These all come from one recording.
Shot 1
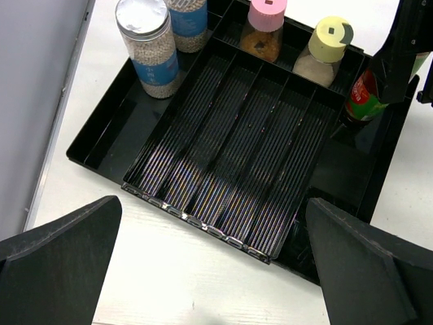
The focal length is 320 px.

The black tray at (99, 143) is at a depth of 0.46 m.
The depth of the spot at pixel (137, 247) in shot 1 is 0.42 m.
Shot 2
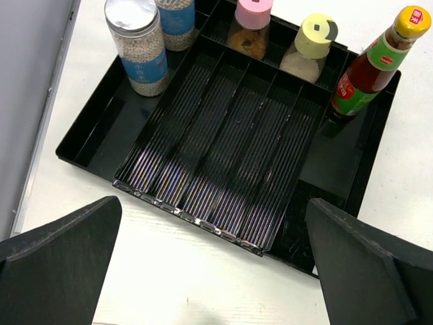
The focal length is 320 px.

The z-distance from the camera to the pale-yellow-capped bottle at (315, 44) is 0.39 m.
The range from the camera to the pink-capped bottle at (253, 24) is 0.42 m.
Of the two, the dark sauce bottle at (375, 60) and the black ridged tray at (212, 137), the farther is the black ridged tray.
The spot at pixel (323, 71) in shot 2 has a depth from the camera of 0.50 m.
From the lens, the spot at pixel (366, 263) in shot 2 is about 0.08 m away.
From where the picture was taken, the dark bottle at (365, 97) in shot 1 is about 0.41 m away.
